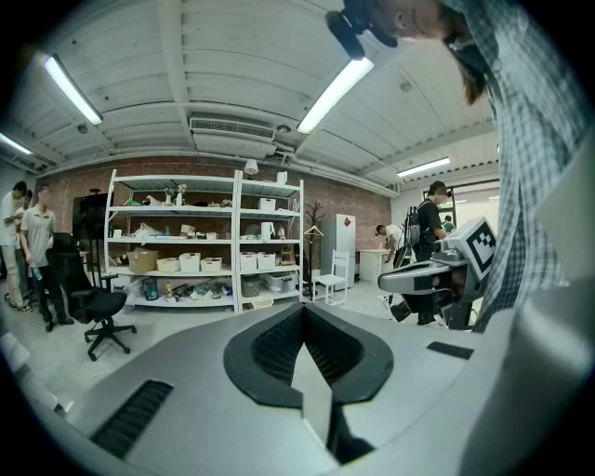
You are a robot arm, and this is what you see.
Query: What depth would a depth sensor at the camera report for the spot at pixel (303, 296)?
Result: 2.41m
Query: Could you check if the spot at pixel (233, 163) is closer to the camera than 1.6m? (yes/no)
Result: no
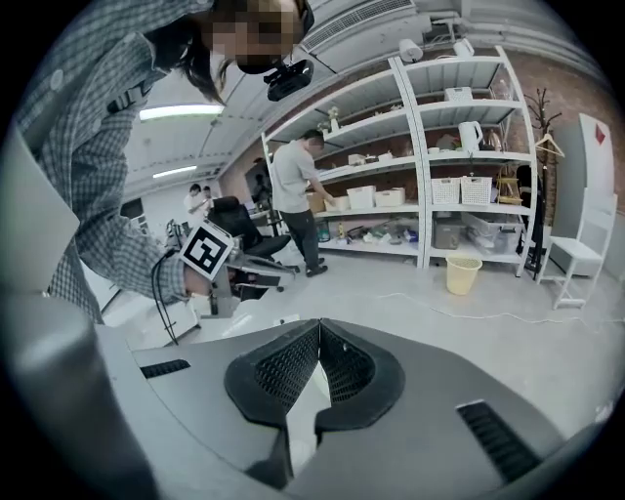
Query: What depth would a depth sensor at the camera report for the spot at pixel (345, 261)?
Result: 1.80m
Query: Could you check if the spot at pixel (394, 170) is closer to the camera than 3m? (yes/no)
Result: yes
